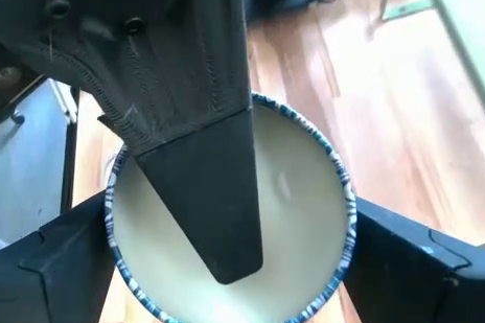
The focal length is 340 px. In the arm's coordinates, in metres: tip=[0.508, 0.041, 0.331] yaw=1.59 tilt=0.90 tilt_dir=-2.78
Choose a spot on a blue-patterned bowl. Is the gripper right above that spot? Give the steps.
Blue-patterned bowl: at (276, 298)
Going straight down, the gripper lands at: (228, 199)
Offset right in the picture: about 0.014 m
Offset up in the picture: about -0.030 m
Picture right, in the arm's axes = (cos(yaw), sin(yaw)) = (cos(1.59), sin(1.59)) = (-0.019, 1.000)
Picture up, in the arm's axes = (-sin(yaw), cos(yaw)) = (-1.000, -0.019)
Move = offset right * picture right + offset up * picture up = 0.014 * (-0.019, 1.000) + (-0.030) * (-1.000, -0.019) = (0.030, 0.015) m
New position = tip + move = (0.508, 0.041) + (0.030, 0.015) = (0.538, 0.056) m
Length of the move = sqrt(0.030^2 + 0.015^2) = 0.034 m
Lined up (within 0.02 m)? 0.034 >= 0.02, so no
